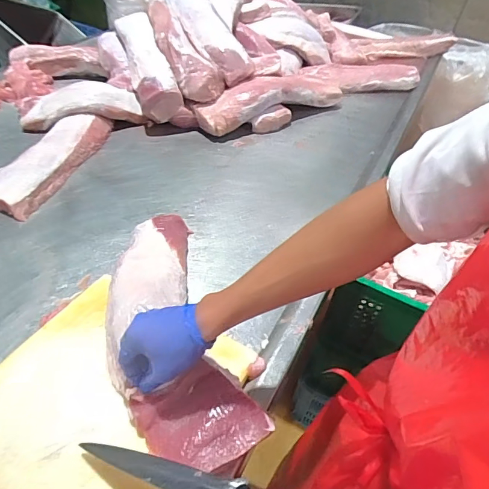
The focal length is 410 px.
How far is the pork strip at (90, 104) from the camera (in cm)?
106.8
